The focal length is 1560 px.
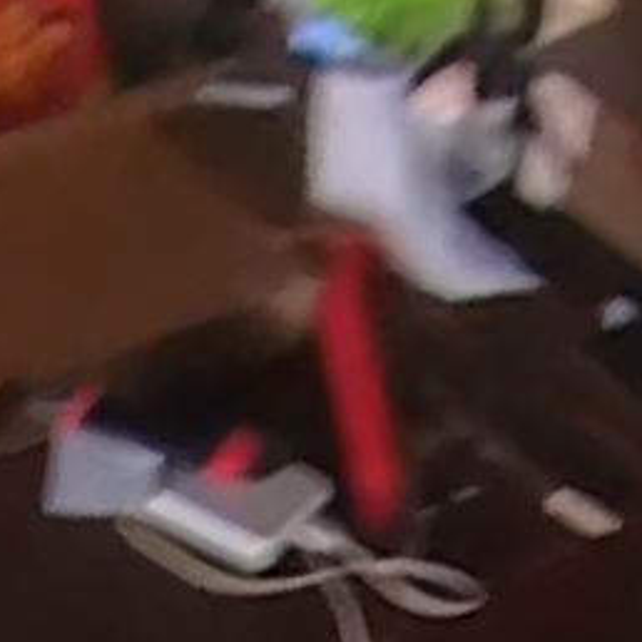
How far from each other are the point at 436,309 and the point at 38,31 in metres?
0.42

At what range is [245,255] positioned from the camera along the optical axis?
1199 millimetres

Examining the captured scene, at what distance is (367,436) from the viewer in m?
1.09

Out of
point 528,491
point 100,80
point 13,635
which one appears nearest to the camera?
point 13,635

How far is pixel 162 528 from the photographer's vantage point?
0.99 m

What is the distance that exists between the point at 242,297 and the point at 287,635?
32.3 cm

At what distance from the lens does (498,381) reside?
1169 mm

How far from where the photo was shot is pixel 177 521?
0.99 m

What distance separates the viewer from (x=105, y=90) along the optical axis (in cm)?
138.5

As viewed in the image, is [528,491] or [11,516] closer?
[11,516]

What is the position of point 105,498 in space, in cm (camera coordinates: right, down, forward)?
(-13.8, 11.4, 99.3)

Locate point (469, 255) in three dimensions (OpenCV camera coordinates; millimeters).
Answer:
(127, -57, 1374)

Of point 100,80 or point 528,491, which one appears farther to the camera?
point 100,80

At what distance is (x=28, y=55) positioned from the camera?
1.33m

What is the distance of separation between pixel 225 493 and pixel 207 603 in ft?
0.24

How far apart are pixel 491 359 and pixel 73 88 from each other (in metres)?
0.47

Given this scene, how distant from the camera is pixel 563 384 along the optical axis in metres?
1.15

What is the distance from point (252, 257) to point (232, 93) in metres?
0.36

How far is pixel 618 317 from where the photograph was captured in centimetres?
125.6

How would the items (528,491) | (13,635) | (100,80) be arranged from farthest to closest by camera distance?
(100,80) > (528,491) > (13,635)

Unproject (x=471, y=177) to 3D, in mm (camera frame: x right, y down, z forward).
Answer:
(140, -134, 1492)

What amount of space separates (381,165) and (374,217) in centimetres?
7.0

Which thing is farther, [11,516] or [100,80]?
[100,80]
